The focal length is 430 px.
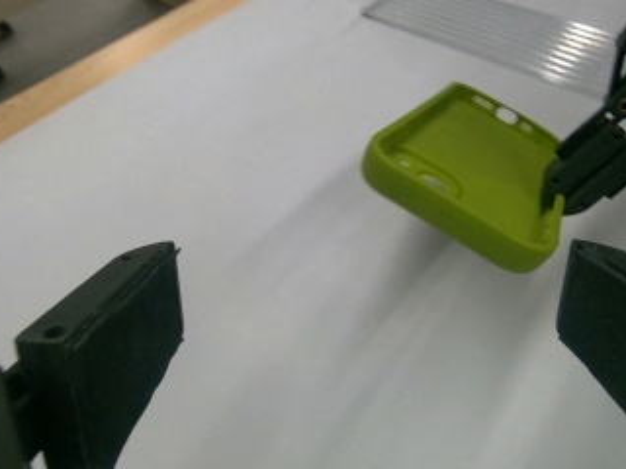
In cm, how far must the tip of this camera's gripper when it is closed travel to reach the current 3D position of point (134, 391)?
6.2

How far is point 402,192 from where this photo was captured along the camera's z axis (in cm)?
15.8

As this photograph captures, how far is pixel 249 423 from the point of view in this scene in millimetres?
198

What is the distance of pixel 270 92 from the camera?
1.147 ft

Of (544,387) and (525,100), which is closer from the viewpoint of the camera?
(544,387)

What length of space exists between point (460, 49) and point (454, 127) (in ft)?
0.60

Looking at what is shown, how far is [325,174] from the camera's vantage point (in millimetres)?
288

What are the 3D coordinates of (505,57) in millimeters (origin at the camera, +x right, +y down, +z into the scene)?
(159, -147, 346)

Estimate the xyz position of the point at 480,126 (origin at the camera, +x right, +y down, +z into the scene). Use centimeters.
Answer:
(9.3, -6.0, 23.3)

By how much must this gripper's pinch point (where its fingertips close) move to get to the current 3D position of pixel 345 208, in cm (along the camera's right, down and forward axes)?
(0.8, -2.4, 15.5)

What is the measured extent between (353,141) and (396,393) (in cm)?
17.7

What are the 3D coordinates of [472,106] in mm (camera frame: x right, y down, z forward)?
(94, -76, 247)

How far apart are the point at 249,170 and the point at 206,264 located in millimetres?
78

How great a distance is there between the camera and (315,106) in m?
0.33

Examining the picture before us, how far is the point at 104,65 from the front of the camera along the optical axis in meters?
0.44

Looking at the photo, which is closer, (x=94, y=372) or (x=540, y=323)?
(x=94, y=372)

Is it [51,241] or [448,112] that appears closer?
[448,112]

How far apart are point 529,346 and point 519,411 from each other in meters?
0.03

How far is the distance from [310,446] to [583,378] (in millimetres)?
131

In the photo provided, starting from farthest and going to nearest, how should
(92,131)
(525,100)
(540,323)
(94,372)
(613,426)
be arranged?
1. (92,131)
2. (525,100)
3. (540,323)
4. (613,426)
5. (94,372)

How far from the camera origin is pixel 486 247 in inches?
6.03

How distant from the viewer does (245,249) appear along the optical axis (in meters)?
0.26

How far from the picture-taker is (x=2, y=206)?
30.1 centimetres

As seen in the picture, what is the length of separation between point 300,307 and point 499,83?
241mm

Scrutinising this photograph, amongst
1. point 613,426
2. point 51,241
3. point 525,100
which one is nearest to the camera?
point 613,426

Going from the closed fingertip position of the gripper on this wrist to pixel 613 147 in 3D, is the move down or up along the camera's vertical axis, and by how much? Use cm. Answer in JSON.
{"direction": "up", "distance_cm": 4.3}

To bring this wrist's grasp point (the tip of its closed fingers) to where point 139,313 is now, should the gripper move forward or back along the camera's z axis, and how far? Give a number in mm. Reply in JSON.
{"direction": "back", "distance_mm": 37}
